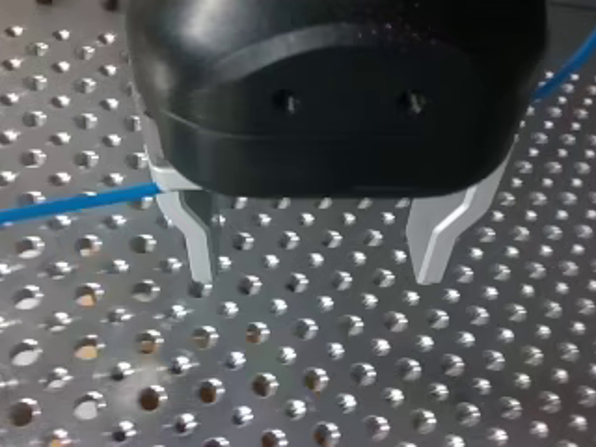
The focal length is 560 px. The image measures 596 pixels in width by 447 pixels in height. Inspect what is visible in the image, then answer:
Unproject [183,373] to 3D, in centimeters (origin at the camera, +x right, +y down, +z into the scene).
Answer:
(-4.1, 5.3, 19.9)

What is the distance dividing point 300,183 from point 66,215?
0.503ft

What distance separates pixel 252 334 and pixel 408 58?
0.158 metres

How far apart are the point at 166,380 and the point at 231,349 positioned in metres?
0.027

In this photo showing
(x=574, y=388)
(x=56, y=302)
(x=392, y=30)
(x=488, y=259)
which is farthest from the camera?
(x=488, y=259)

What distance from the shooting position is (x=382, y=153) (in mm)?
87

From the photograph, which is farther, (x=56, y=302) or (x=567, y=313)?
(x=567, y=313)

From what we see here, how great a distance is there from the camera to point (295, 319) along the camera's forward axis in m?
0.223

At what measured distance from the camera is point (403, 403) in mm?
218

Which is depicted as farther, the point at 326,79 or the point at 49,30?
the point at 49,30

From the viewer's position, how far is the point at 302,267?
0.236 m

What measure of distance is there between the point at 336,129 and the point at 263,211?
16.3cm

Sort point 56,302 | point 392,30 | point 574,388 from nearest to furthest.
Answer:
point 392,30 → point 56,302 → point 574,388

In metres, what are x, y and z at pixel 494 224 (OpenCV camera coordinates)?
(0.096, 0.001, 0.281)

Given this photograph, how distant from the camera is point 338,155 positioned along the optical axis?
0.087 metres

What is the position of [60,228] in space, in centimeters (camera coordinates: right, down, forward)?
(-9.0, 0.2, 21.3)

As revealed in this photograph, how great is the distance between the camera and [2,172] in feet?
0.714

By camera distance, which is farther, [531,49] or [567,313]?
[567,313]

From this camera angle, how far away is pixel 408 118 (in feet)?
0.269

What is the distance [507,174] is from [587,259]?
0.057 m

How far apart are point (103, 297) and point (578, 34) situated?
13.97 inches

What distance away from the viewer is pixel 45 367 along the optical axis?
18.6 centimetres

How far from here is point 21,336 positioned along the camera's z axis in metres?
0.189
